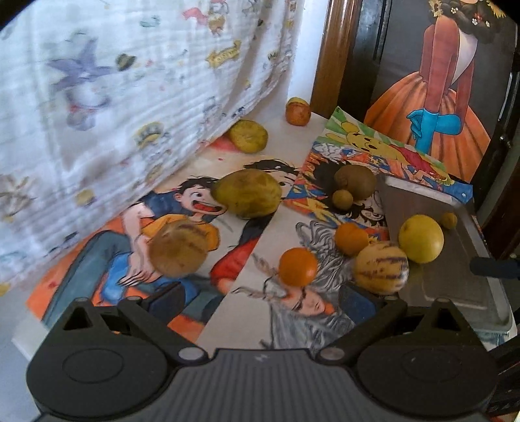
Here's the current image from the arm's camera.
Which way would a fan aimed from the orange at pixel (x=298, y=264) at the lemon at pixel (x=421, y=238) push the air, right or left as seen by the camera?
right
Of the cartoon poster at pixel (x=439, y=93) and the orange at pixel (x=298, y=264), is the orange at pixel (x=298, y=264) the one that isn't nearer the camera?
no
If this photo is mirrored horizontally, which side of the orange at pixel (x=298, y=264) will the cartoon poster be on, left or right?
left
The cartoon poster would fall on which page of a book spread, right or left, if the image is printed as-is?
right
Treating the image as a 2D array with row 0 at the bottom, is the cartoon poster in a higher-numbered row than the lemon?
yes
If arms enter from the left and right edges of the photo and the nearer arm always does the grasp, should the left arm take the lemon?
no
